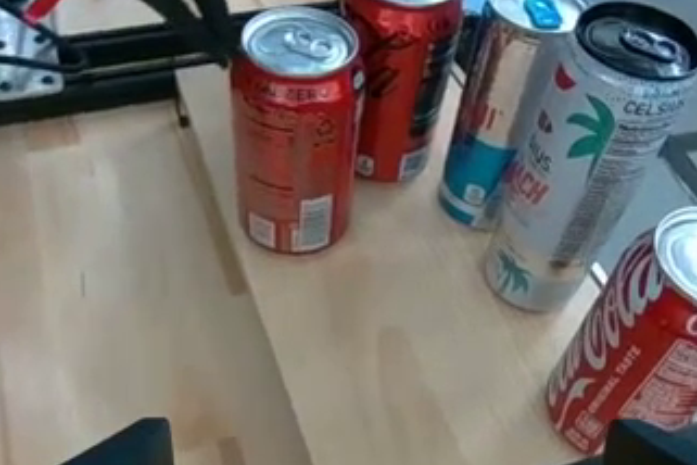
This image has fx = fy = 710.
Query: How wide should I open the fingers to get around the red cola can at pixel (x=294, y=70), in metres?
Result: 0.061m
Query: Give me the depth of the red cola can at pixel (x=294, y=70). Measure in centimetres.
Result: 31.5cm
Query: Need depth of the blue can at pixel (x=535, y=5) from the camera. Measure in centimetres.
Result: 33.6cm
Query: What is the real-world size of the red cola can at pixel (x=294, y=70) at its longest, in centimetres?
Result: 12.7cm
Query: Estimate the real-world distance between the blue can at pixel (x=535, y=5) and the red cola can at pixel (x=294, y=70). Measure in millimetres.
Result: 122mm
